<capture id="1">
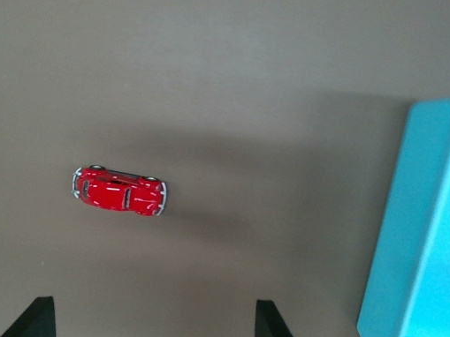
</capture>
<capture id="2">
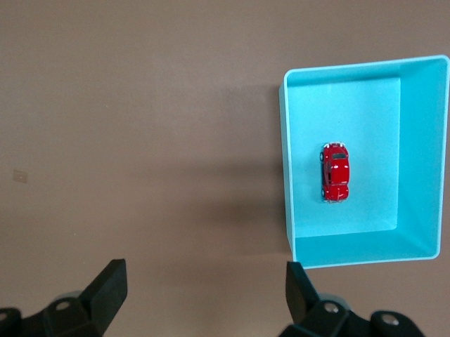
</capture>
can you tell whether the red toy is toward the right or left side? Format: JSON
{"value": "right"}
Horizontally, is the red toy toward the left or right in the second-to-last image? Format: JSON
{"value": "left"}
